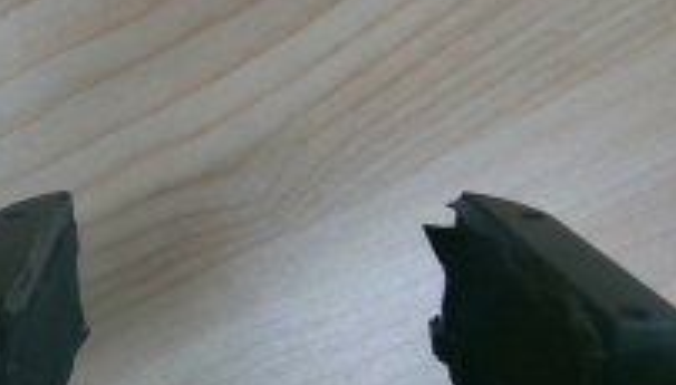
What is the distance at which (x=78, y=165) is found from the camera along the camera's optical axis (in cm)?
15.0

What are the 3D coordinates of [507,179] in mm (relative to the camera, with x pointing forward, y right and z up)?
(184, 39, 3)

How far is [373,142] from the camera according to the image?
0.569ft

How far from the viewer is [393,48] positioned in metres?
0.18

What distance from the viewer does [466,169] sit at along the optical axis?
18.1 centimetres

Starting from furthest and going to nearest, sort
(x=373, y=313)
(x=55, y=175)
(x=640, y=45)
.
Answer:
(x=640, y=45), (x=373, y=313), (x=55, y=175)

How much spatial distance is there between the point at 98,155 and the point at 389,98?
0.224ft

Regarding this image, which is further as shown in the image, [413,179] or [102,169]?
[413,179]

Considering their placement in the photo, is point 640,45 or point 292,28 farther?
point 640,45

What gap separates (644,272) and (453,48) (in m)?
0.07

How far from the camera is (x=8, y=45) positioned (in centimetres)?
14.8

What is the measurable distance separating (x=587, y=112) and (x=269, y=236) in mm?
86

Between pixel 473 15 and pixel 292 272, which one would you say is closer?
pixel 292 272

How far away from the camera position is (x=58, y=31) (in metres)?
0.15

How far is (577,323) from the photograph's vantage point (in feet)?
0.27

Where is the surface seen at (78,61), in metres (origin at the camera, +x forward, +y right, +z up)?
(0.152, -0.056, 0.028)

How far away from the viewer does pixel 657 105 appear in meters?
0.20

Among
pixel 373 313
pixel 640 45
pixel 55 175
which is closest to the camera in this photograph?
pixel 55 175

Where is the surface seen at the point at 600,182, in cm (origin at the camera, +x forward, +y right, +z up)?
(19.3, 6.3, 0.2)

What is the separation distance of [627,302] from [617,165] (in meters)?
0.12

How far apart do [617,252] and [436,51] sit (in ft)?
0.22

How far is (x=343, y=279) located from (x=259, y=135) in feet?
0.12

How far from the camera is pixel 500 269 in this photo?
3.90 inches
